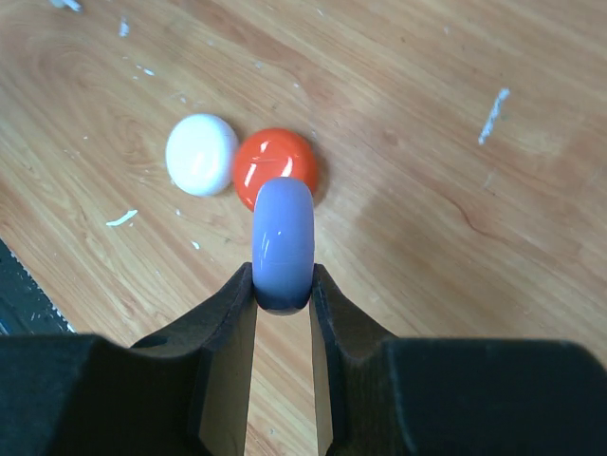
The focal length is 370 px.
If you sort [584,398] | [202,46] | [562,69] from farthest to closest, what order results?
[202,46]
[562,69]
[584,398]

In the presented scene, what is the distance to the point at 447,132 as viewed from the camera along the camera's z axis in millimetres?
179

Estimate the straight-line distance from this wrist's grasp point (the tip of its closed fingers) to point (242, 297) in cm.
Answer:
4.4

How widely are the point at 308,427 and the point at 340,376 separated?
0.589 ft

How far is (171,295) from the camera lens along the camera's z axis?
0.841 ft

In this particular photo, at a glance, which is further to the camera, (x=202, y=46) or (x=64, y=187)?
(x=64, y=187)

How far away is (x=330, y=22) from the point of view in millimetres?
200

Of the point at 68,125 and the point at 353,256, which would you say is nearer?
the point at 353,256

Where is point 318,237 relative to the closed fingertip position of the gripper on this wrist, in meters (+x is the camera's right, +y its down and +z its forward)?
(0.016, -0.013, 0.060)

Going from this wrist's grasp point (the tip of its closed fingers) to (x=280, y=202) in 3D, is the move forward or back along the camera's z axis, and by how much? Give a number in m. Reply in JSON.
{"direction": "back", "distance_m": 0.029}

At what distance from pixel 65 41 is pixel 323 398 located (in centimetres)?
33.5

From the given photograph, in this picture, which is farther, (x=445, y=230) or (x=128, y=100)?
(x=128, y=100)

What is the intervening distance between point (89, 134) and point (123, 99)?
0.144 feet

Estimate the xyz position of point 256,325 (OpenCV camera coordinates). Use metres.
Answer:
(-0.027, 0.062, 0.229)

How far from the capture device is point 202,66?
0.776ft

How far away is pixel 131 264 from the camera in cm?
27.1

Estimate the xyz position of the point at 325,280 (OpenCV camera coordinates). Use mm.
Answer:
(8, 19, 125)

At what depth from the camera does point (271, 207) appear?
0.12 meters

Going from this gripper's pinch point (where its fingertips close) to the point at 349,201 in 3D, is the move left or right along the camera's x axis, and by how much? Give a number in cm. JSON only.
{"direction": "right", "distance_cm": 3.3}

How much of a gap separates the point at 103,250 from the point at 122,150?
0.256 feet

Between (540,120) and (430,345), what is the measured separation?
17.0cm

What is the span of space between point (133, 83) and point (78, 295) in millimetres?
174

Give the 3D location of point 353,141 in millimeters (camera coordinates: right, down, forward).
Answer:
(28, -45, 198)

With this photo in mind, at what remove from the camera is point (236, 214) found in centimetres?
23.1

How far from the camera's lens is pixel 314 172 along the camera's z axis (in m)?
0.20

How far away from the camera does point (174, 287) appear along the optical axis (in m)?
0.26

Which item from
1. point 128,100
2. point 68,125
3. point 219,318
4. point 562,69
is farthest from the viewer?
point 68,125
